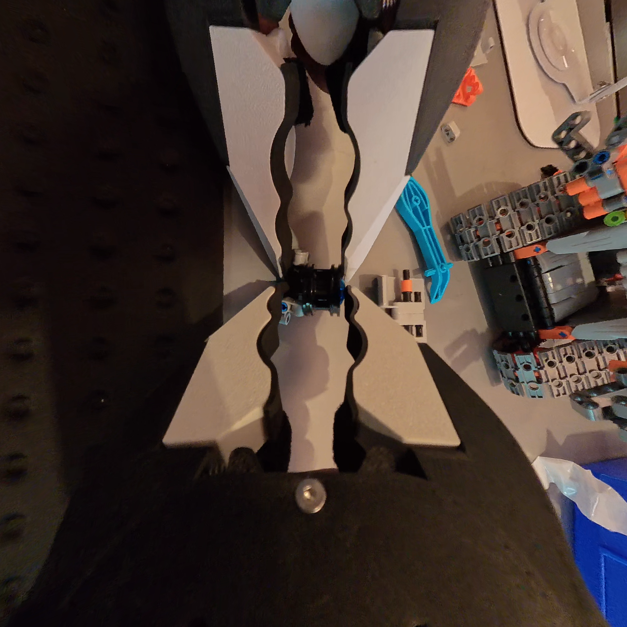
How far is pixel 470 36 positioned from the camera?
0.257 feet

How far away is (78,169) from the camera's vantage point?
0.361 feet

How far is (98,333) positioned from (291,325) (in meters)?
0.093

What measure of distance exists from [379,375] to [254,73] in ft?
0.357

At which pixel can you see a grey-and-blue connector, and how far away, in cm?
(288, 308), 14.7 cm

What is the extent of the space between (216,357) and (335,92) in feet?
0.391

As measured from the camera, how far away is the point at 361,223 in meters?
0.121

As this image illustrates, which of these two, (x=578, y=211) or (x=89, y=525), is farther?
(x=578, y=211)

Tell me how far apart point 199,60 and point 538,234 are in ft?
0.710

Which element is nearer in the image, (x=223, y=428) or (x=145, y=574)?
(x=145, y=574)

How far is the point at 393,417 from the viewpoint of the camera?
68 mm

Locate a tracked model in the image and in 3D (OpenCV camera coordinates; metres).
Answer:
(542, 305), at (0.173, -0.006, 0.198)

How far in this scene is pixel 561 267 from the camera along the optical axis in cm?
19.6

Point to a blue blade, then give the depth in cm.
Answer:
[426,234], 19.9 cm

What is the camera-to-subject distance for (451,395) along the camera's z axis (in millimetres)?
74

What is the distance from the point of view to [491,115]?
0.832 ft

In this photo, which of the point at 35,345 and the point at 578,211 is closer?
the point at 35,345

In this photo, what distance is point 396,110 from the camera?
92mm

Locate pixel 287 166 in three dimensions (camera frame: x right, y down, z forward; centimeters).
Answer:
(-1.5, -8.1, 14.6)

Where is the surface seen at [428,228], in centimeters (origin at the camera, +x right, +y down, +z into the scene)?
(8.7, -6.4, 20.0)
